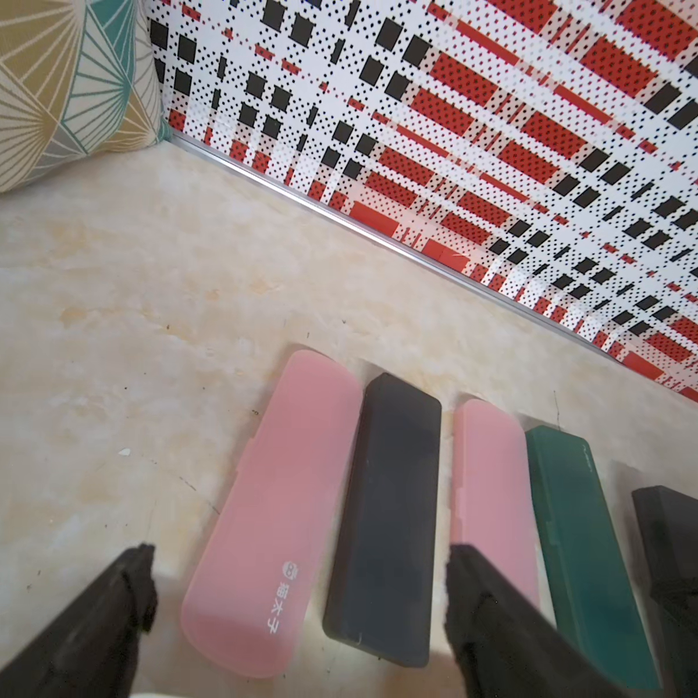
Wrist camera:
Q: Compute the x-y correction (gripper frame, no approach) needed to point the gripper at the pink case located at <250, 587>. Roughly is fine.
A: 0.03 m left / 0.16 m down.
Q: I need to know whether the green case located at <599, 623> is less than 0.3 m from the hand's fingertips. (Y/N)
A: N.
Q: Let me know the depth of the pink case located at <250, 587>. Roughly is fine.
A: 0.25 m.
